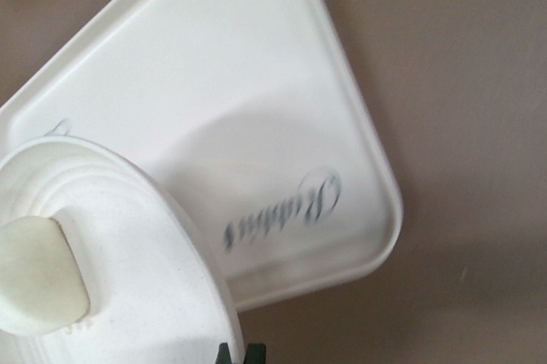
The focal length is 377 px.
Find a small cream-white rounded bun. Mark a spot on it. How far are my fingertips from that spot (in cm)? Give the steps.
Where the fingertips would meet: pixel (242, 363), depth ≈ 16.4 cm
Small cream-white rounded bun: pixel (26, 274), depth ≈ 19.5 cm
Forward = object depth - fingertip depth = 19.5 - 16.4 = 3.1 cm
Right of the fingertips ≈ -11.6 cm
Down from the fingertips ≈ -3.5 cm
Straight-line distance = √(forward² + right² + down²) = √(3.1² + (-11.6)² + (-3.5)²) = 12.5 cm
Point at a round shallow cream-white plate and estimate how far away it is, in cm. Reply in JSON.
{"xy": [134, 313], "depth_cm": 18.9}
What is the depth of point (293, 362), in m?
0.25
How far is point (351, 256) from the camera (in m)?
0.22
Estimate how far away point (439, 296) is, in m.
0.20
